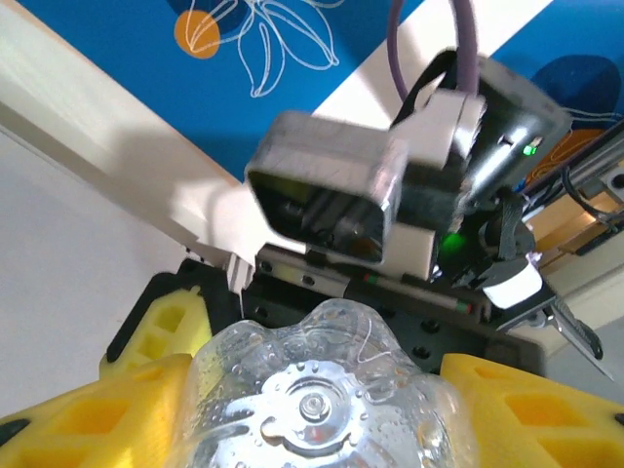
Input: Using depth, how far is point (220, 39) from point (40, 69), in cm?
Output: distance from point (220, 39) to point (40, 69) is roughly 26.3 centimeters
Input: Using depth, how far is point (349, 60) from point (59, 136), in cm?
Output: distance from point (349, 60) to point (59, 136) is roughly 46.0 centimeters
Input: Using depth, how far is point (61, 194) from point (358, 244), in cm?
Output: distance from point (61, 194) to point (358, 244) is roughly 53.4 centimeters
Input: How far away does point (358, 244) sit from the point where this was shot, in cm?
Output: The distance from the camera to point (358, 244) is 12.4 centimeters.
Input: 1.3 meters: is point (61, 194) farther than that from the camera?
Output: no
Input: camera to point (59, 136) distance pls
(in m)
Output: Point (59, 136) is at a depth of 0.593 meters.
